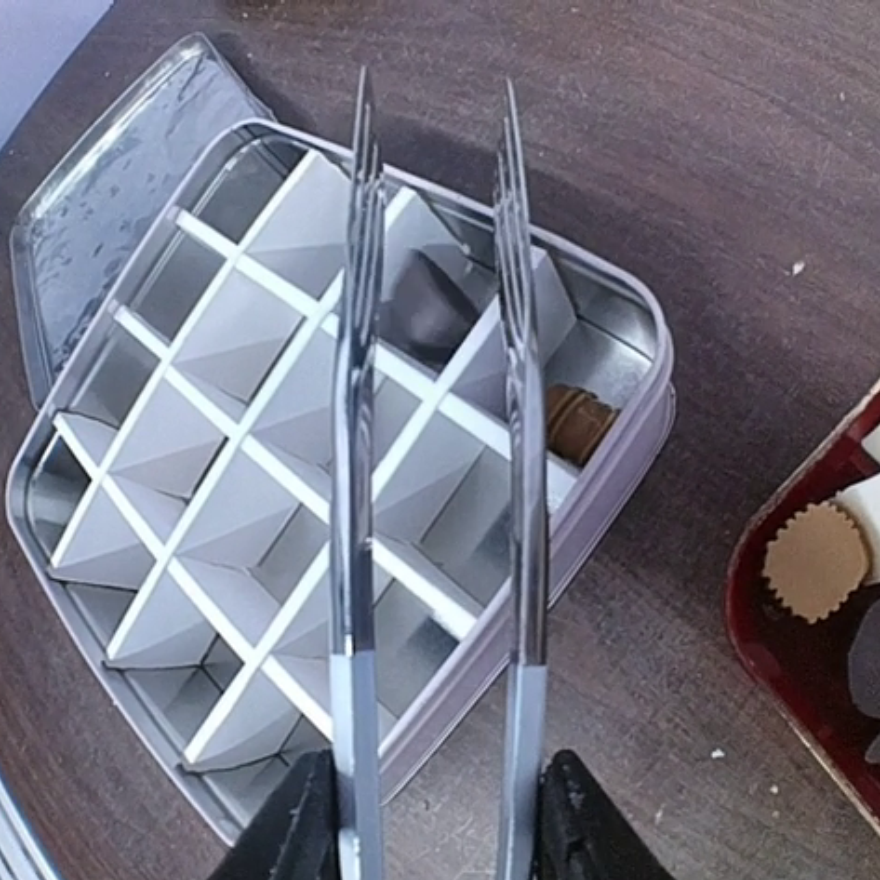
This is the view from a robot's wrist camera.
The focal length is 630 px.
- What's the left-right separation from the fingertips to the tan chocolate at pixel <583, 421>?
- right by 41 mm
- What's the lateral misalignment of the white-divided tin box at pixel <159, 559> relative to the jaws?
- left by 84 mm
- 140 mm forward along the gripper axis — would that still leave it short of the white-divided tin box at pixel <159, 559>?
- no
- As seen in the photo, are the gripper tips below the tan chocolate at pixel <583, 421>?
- yes
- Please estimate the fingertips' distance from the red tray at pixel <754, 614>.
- roughly 104 mm
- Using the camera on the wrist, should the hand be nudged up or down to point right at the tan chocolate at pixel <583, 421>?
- up
